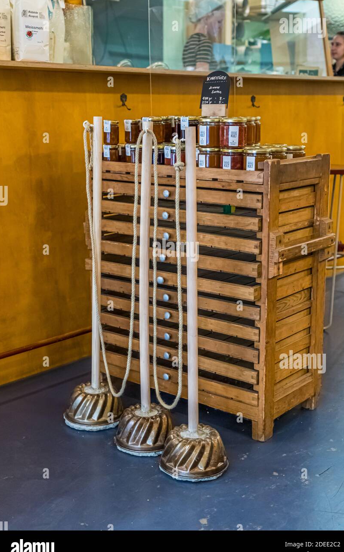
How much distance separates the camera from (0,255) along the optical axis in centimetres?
328

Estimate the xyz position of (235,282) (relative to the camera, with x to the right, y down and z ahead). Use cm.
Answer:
(28, 3, 285)

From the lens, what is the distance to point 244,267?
264 centimetres

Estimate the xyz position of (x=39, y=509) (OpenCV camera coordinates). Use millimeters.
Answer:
(-466, 820, 2278)

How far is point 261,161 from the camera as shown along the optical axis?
2.64 m

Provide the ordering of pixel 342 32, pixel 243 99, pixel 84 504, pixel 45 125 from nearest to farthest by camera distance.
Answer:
pixel 84 504
pixel 45 125
pixel 243 99
pixel 342 32

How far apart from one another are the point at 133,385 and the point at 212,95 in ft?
5.01

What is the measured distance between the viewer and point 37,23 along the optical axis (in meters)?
3.21

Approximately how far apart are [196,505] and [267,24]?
4.23 meters

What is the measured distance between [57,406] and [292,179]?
1549 mm

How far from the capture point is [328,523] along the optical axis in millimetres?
2167

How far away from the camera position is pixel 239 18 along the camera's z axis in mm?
5045

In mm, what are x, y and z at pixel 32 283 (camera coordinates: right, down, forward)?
(-745, 41, 3452)

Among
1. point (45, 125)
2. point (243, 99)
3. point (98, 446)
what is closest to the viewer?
point (98, 446)

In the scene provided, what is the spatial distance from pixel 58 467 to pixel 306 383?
119 cm

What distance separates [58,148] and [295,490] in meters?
2.11

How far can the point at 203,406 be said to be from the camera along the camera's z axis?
316 centimetres

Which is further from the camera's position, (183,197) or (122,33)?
(122,33)

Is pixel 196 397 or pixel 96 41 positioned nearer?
pixel 196 397

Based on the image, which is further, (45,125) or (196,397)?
(45,125)

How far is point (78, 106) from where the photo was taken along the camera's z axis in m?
3.50

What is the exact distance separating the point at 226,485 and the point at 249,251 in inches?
36.0

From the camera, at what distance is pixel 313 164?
2.81 meters
